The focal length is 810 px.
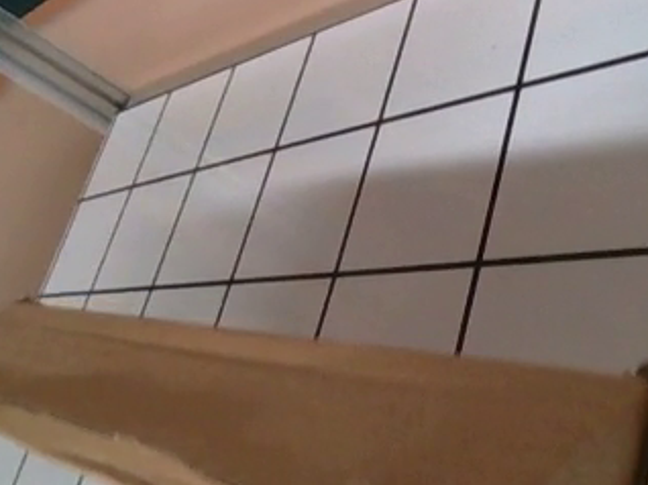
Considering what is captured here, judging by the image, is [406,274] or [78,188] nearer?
[406,274]

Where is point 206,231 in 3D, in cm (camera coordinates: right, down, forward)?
(-8.3, -0.8, 57.8)

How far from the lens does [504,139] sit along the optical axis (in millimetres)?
402

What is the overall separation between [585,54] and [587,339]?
0.150m

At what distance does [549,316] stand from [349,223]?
0.156 m

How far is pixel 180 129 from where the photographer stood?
687mm

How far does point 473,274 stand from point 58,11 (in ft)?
1.774

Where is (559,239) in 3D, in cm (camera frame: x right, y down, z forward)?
(10.3, -0.1, 34.9)

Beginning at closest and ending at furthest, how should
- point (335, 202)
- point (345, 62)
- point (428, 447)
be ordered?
1. point (428, 447)
2. point (335, 202)
3. point (345, 62)

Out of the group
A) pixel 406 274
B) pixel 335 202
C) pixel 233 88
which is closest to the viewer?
pixel 406 274

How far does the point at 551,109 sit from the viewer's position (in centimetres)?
38.8

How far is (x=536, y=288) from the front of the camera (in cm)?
34.6

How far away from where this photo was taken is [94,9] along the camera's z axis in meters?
0.730

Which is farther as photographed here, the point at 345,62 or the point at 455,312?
the point at 345,62

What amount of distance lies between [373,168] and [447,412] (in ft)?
1.076

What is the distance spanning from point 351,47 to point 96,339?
33.8cm

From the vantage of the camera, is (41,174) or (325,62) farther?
(41,174)

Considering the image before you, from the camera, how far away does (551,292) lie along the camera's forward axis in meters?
0.340

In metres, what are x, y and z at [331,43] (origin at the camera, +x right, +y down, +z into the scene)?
(0.005, -0.139, 0.569)

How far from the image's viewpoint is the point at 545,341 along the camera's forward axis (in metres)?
0.330

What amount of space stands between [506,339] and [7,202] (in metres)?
0.600

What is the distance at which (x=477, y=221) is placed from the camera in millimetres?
390

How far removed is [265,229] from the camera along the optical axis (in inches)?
20.61
